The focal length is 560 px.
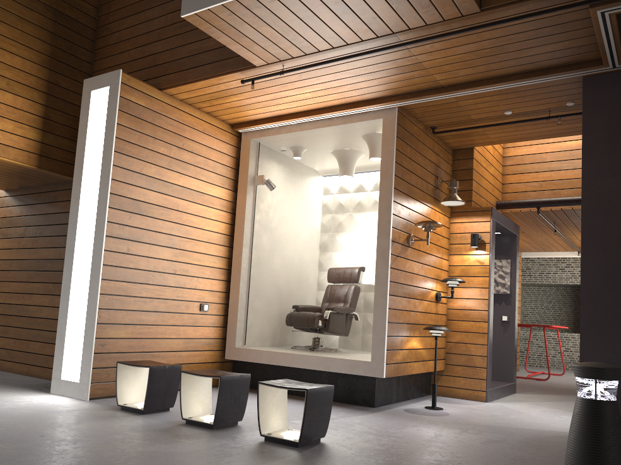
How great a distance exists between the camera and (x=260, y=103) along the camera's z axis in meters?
5.94

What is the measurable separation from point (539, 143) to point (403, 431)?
17.0 ft

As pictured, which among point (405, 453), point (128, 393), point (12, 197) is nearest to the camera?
point (405, 453)

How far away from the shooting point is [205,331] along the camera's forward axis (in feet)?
20.3

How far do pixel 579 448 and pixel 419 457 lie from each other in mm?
953

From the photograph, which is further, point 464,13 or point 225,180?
point 225,180

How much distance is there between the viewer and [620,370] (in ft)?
10.5

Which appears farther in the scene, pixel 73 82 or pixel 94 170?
pixel 73 82

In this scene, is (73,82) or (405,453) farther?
(73,82)

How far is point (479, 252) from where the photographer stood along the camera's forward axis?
6.72 m

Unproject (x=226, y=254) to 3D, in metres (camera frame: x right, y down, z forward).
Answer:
(-0.99, 0.26, 6.51)

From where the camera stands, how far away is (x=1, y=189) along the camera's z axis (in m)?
7.06

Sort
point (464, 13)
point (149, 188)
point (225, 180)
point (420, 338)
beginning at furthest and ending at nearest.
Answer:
1. point (225, 180)
2. point (420, 338)
3. point (149, 188)
4. point (464, 13)

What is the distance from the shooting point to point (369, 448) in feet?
12.2

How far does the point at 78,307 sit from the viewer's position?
517cm

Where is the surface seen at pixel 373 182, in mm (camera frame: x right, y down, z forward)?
(854, -676, 7602)

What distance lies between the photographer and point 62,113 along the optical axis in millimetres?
6133

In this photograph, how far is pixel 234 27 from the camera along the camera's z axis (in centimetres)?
443

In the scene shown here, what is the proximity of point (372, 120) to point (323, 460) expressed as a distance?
11.8ft

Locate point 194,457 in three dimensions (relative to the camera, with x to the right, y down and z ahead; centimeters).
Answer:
(-68, 132, 322)

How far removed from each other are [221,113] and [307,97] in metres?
1.13

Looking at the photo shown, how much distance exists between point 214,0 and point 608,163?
11.2 ft

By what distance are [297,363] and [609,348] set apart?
2.93 meters
